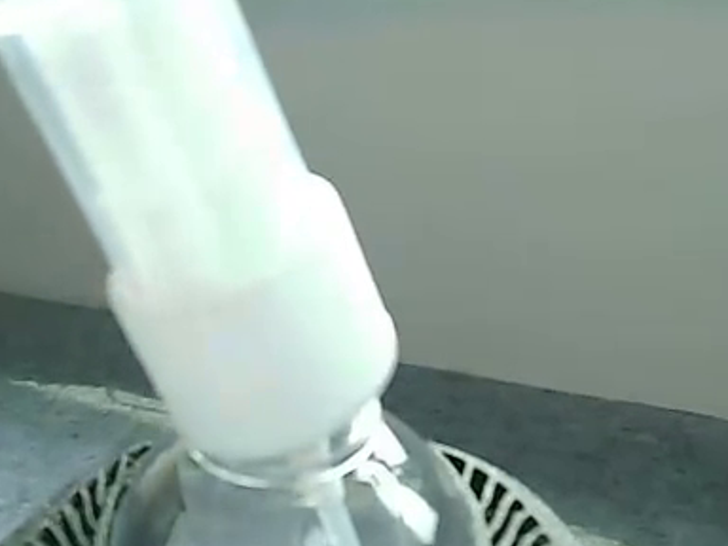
Q1. Find which of point column 389, row 249 and point column 727, row 90 lies farther from the camera. Format: JSON
A1. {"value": "point column 389, row 249"}

Q2. distance camera point column 681, row 101
[m] Round it. Format: JSON
A2. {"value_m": 0.42}

Q3. Which object lies further away from the lens, point column 605, row 482 or point column 438, row 65? Format: JSON
A3. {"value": "point column 438, row 65"}

Q4. From where this photo was taken, how far away is point column 122, row 529 (m)? Round it. Format: JSON
A4. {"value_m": 0.10}

Q5. I need to know: is point column 463, row 412 over 0.8 m from the camera? Format: JSON
A5. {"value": false}

Q6. How far off is point column 605, row 482 from point column 681, row 101 (m)? Round it. Format: JSON
A6. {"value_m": 0.18}

